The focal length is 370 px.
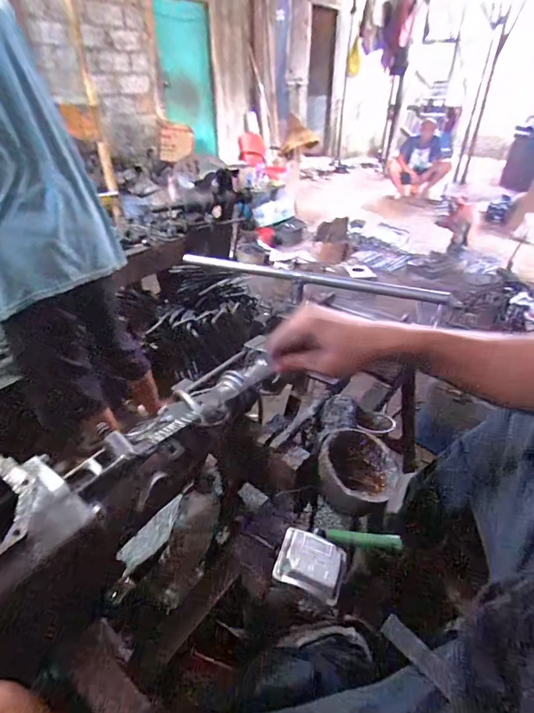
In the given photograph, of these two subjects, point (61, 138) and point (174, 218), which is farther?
point (174, 218)

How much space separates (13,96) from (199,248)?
3.477 feet

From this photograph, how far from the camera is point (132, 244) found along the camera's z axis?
162.0 cm

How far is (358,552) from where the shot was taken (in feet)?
1.77

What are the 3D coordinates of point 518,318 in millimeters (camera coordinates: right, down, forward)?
(1394, -208, 2076)

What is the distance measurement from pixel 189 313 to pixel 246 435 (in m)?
1.19

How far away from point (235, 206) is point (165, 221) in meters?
0.45

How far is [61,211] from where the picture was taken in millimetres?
871

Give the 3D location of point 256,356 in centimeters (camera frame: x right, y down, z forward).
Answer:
(-2.0, -0.1, 68.3)

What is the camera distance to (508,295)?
2.16m

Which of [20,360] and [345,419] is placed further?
[20,360]

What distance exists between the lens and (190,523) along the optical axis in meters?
0.57

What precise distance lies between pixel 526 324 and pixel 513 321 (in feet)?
0.20

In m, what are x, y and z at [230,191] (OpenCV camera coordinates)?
(-0.190, -0.858, 1.951)

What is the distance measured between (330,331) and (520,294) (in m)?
2.24

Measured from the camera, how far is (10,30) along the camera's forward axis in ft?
2.60

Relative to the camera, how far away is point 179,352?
5.727 ft

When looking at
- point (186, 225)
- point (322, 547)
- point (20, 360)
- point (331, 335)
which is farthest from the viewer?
point (186, 225)

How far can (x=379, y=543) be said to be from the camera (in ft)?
1.78

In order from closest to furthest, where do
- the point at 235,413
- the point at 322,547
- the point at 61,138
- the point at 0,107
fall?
the point at 322,547, the point at 235,413, the point at 0,107, the point at 61,138

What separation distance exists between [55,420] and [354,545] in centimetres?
139.4

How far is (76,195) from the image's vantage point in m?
0.91

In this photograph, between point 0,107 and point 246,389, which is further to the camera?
point 0,107
